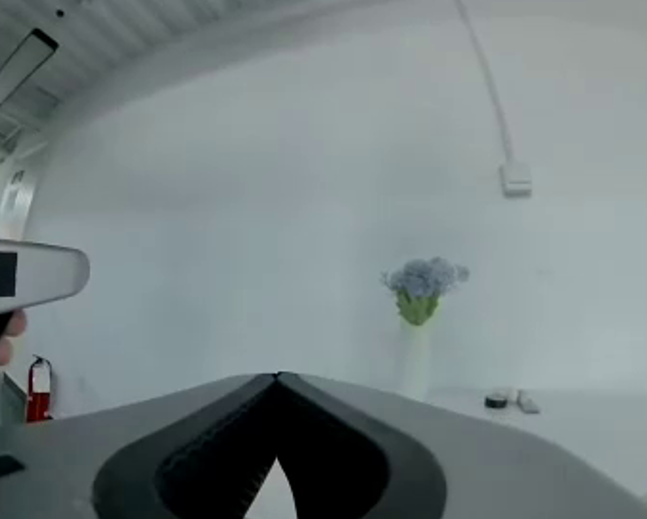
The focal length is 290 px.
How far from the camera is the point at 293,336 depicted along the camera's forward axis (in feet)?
2.869

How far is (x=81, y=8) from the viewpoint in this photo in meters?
1.042

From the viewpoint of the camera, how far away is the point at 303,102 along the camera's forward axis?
40.66 inches

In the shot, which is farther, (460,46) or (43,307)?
(43,307)

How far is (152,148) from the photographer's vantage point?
124.6 centimetres

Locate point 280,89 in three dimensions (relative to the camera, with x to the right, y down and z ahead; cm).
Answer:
(-16.5, -71.8, 108.1)

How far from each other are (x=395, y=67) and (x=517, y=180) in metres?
0.603

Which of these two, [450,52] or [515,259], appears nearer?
[515,259]

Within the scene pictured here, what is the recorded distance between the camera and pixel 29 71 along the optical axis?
3.648 ft

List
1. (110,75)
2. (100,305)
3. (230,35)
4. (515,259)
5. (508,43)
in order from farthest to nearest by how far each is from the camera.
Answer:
(110,75)
(230,35)
(100,305)
(508,43)
(515,259)

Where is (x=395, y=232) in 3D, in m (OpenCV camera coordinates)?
(0.213, -0.077, 0.851)

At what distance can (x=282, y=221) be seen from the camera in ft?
3.148

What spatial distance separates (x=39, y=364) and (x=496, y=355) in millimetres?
1984

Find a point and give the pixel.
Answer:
(278, 382)

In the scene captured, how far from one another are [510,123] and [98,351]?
74.48 inches

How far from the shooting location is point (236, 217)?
3.320ft

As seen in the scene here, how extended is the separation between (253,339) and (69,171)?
1.864 meters

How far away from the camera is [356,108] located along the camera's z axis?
96.4cm
